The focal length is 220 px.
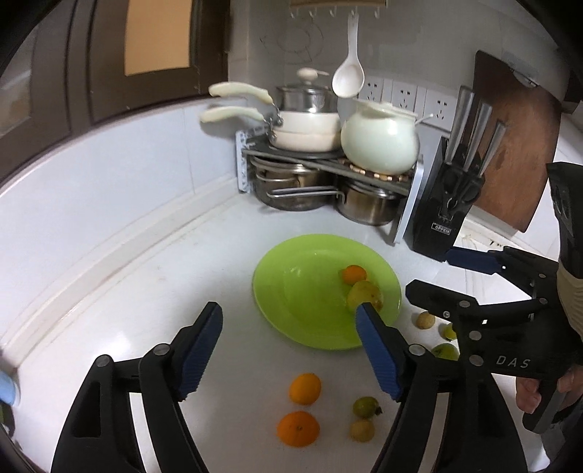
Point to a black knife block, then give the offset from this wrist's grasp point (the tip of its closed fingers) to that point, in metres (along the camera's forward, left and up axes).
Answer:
(452, 197), offset (0.177, -0.284, 0.122)

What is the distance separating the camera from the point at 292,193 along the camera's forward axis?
422 millimetres

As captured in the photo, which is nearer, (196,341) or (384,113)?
(196,341)

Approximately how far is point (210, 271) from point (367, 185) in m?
0.337

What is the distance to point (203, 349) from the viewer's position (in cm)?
8.5

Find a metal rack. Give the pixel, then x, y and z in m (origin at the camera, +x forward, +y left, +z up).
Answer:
[355, 176], at (0.378, -0.120, 0.127)

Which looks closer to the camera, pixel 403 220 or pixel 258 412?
pixel 258 412

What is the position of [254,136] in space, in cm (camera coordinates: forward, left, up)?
(49.2, 8.3, 26.8)

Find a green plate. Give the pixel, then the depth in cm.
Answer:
(302, 291), 32.4 cm

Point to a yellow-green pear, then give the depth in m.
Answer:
(364, 295), 0.264 m

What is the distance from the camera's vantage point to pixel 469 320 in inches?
3.35

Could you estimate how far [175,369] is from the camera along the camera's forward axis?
0.064 metres

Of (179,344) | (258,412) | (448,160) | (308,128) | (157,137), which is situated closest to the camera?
(179,344)

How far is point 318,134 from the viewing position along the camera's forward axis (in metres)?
0.407

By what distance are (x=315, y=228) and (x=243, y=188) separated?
22.1cm

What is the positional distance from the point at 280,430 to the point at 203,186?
481 millimetres

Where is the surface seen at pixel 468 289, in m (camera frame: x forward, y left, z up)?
(0.330, -0.353, -0.083)

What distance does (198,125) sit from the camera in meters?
0.389

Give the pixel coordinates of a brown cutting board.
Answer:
(517, 146)

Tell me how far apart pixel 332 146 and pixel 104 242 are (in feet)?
1.601

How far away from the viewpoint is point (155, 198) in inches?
14.83

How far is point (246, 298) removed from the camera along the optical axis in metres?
0.316
